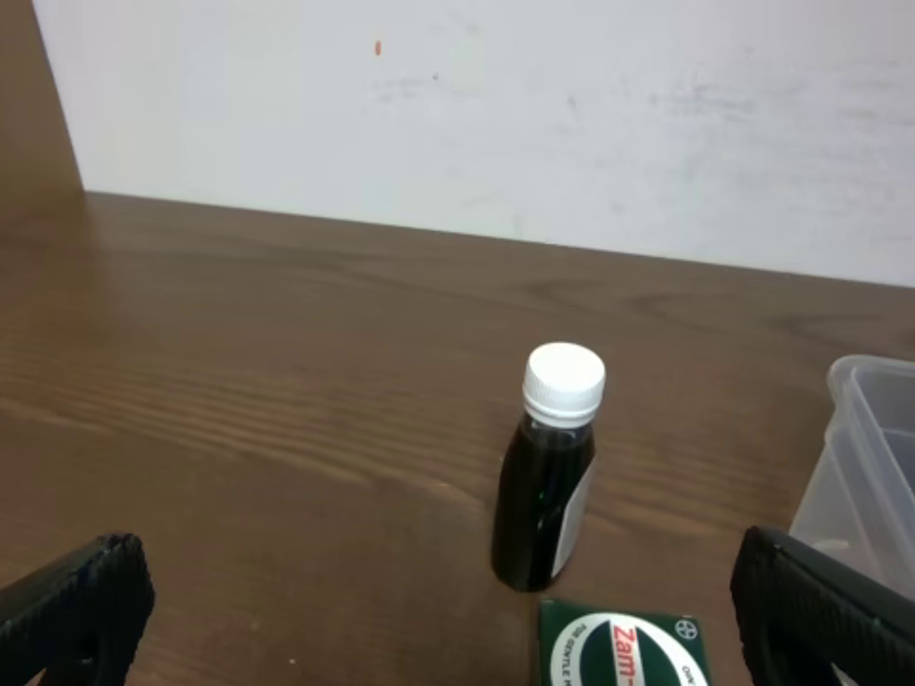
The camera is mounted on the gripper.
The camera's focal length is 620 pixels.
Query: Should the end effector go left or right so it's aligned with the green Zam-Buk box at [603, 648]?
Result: right
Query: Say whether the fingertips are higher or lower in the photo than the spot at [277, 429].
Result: lower
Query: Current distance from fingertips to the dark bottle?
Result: 15.6 centimeters
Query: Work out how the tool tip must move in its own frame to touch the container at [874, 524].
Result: 15.2 centimeters to the right; 7.5 centimeters down; 9.0 centimeters forward
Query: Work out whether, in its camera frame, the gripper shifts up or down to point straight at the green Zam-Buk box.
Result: down
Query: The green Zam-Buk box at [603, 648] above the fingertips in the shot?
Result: no
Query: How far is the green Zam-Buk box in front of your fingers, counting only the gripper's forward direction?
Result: 8.4 centimeters
